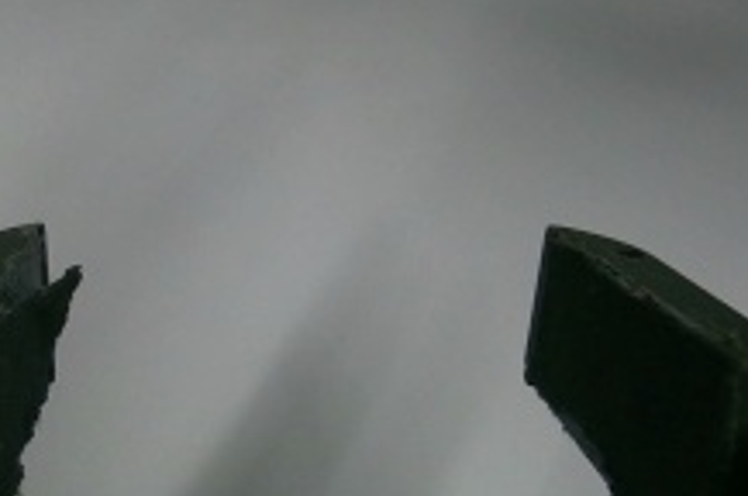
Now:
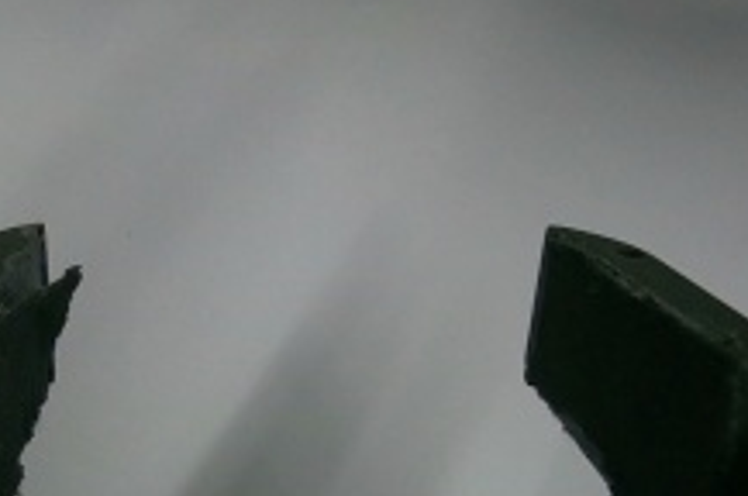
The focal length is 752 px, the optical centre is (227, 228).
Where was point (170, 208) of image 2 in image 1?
[171, 211]
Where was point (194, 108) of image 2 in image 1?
[195, 112]
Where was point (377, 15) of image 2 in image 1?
[376, 21]
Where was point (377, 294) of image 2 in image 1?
[376, 296]
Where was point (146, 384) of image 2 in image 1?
[146, 384]
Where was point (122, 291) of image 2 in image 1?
[123, 292]
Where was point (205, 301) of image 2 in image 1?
[205, 302]
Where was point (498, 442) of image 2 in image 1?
[496, 443]
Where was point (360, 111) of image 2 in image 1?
[359, 116]
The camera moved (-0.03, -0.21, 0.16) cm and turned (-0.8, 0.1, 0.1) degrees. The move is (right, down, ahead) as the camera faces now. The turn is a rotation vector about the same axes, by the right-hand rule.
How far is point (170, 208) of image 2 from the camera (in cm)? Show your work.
Same point in image 1: (171, 211)
Lens distortion: small
Corrected for the turn = (171, 211) rotated by (0.8, -0.1, -0.1) degrees = (170, 201)
Disparity in y = 201 − 208 = -7 px, too small to triangulate
Estimated depth ≈ 18.5 cm
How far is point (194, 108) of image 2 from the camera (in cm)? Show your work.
Same point in image 1: (195, 112)
Lens distortion: small
Corrected for the turn = (195, 112) rotated by (0.8, -0.1, -0.1) degrees = (193, 101)
Disparity in y = 101 − 108 = -7 px, too small to triangulate
Estimated depth ≈ 20.1 cm
